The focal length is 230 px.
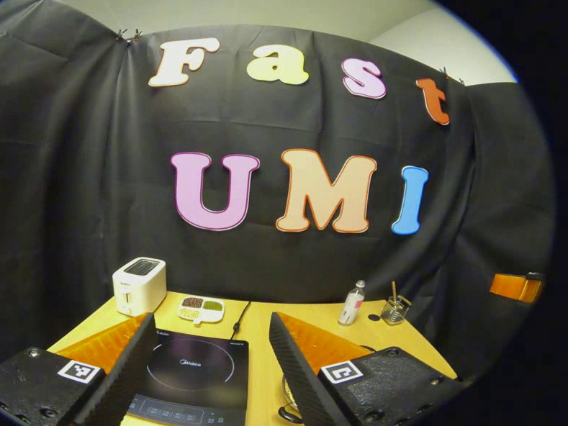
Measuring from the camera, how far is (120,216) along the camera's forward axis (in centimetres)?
68.7

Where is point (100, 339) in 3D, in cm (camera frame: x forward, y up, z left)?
(6.9, -7.3, 8.3)

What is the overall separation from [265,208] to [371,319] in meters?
0.617

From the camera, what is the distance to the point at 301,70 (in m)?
0.723

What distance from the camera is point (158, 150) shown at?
70.2 cm

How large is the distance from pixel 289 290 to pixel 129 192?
72.1 centimetres

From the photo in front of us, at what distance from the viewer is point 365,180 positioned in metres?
0.783

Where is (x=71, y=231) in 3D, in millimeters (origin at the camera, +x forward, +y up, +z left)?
(553, -78, 737)

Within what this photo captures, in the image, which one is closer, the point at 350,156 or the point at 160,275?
the point at 160,275

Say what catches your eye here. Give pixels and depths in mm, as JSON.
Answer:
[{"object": "black induction cooktop", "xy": [194, 382], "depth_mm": 311}, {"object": "white toaster", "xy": [140, 286], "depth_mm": 509}, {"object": "divided dish", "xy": [201, 309], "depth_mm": 653}]

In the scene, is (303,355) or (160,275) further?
(160,275)

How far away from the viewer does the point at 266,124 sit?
73.0 centimetres

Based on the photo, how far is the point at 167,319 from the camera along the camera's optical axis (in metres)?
0.565

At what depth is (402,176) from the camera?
0.806 metres

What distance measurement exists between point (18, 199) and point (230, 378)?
0.775 metres

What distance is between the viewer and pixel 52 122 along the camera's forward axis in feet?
1.278

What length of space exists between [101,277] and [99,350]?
92.1 cm

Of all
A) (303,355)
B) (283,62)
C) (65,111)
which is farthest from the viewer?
(283,62)
